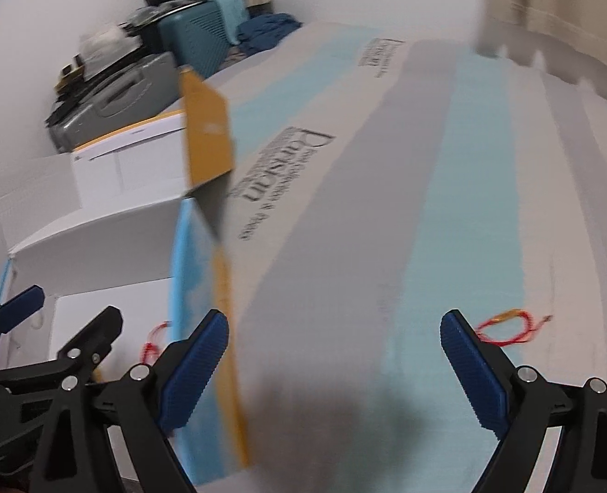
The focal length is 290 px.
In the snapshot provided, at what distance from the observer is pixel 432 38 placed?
2.454 feet

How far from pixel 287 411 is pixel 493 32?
1.186 meters

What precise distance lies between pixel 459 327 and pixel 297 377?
201 millimetres

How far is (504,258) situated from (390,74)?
0.597 metres

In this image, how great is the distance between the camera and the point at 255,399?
0.248 m

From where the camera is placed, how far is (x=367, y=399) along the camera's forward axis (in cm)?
23.3

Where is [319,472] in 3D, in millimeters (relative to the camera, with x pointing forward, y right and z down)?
(200, 7, 207)

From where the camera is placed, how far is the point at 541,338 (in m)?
0.223

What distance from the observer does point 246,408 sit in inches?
9.58

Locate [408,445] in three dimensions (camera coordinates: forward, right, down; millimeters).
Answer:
(201, 89, 184)

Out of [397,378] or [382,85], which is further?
[382,85]

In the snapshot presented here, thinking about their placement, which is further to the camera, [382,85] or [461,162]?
[382,85]

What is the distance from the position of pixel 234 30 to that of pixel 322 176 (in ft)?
2.910

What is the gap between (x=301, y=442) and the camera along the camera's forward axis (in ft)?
0.718

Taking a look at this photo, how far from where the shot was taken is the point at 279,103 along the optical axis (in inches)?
23.52

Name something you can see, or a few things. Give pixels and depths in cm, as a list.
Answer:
- striped bed cover [422,168]: 41.2 cm

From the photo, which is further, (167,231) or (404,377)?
(167,231)

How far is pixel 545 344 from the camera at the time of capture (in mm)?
217
